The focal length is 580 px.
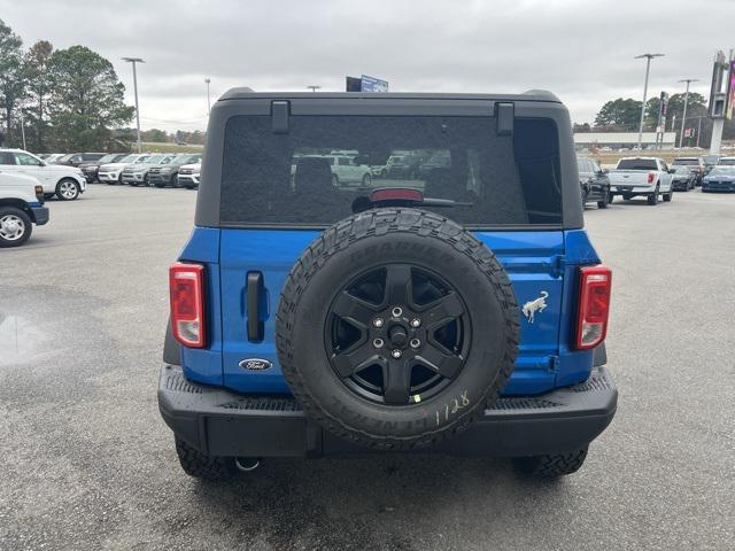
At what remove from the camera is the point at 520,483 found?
3.12m

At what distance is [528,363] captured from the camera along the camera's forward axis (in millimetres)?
2572

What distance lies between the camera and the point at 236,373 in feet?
8.33

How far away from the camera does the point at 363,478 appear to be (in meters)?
3.15

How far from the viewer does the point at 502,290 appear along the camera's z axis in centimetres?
217

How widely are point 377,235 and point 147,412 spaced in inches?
103

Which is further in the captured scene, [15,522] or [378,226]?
[15,522]

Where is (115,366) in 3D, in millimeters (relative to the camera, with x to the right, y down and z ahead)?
(-2095, 759, 4809)

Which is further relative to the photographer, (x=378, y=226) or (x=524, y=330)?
(x=524, y=330)

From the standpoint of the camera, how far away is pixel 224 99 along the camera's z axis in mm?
2502

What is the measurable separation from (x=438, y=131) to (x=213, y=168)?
997 millimetres

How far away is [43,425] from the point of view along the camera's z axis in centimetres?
374

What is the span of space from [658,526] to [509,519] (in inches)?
27.6

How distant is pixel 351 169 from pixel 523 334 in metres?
1.06

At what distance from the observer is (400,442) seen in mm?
2223

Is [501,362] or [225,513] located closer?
[501,362]

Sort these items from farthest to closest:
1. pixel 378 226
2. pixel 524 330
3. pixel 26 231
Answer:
pixel 26 231 > pixel 524 330 > pixel 378 226

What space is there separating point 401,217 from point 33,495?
241 centimetres

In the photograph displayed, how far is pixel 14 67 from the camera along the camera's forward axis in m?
65.5

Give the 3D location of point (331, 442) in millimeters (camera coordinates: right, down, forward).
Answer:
(-152, 702, 2430)

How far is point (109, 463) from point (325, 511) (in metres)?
1.34

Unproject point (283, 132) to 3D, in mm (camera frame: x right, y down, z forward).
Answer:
(-364, -617, 2498)

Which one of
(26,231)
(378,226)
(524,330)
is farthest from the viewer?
(26,231)
